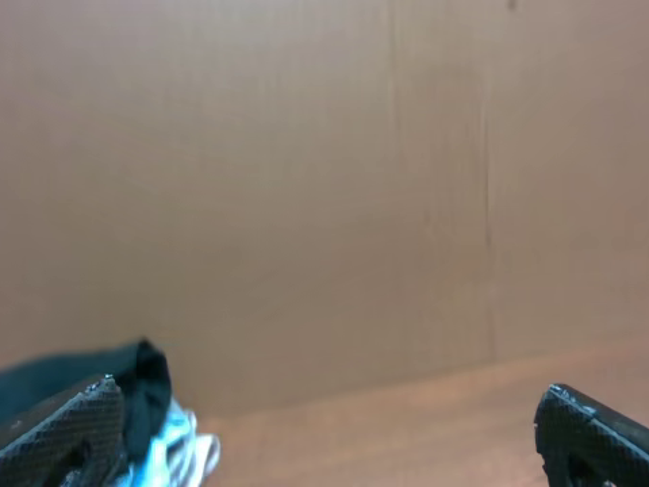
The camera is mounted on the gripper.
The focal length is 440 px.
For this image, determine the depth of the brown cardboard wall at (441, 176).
24.7 in
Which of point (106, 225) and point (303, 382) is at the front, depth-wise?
point (106, 225)
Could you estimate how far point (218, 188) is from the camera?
22.5 in
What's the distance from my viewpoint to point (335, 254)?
24.2 in
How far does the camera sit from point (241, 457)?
20.8 in
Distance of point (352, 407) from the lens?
24.1 in
